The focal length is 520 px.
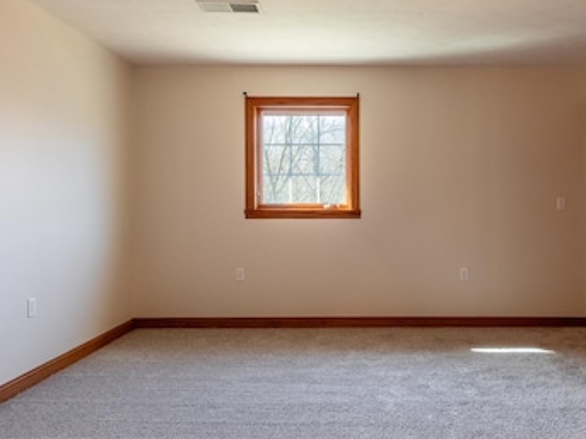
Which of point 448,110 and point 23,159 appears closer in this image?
point 23,159

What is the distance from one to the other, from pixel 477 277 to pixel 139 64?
3.55m

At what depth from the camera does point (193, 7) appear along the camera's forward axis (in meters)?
3.32

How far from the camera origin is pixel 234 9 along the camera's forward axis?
332 cm

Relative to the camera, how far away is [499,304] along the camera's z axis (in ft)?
14.6

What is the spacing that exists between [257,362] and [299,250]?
1.26 meters

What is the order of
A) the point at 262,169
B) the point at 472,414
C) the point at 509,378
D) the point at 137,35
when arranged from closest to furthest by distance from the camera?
the point at 472,414
the point at 509,378
the point at 137,35
the point at 262,169

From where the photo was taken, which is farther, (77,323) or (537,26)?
(77,323)

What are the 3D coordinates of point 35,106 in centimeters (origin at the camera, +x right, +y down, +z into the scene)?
(-158, -71, 350)

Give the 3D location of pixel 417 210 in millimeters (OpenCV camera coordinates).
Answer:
(1133, -77, 4554)

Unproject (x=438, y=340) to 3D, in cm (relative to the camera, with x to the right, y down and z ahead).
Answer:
(119, 99, 411)

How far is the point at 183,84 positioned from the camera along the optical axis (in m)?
4.81

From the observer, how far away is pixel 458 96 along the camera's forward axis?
448 cm

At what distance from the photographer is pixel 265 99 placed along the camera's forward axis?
15.4 ft

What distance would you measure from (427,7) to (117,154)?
2.84m

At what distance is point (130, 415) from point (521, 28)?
11.2 feet

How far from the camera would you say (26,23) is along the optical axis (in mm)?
3381

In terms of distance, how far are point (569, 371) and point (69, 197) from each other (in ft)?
11.9

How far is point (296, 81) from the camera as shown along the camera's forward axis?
4664 mm

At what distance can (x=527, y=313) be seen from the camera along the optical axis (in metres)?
4.44

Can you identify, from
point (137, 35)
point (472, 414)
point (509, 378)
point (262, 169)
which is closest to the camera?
point (472, 414)

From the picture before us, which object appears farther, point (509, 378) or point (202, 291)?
point (202, 291)

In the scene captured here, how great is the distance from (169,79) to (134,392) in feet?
9.10
